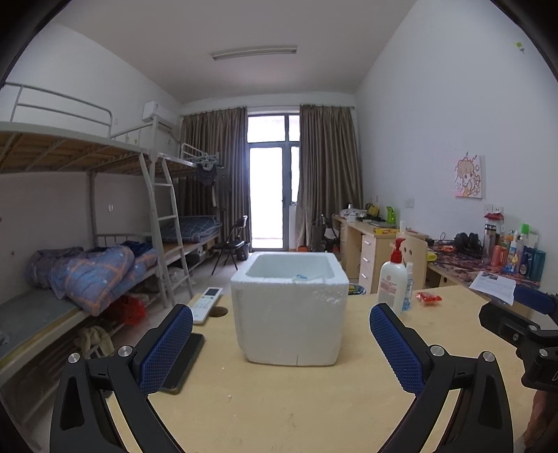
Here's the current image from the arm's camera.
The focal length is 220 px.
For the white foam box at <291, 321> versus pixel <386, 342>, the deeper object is the white foam box at <291, 321>.
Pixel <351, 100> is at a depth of 3.29 metres.
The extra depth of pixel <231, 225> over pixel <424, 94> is 2.47 metres.
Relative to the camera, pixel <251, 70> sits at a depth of 2.59 metres.
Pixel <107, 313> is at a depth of 1.29 metres.
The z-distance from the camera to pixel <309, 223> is 3.65 metres.
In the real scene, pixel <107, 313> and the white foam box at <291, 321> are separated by 1.83 metres, point to point.
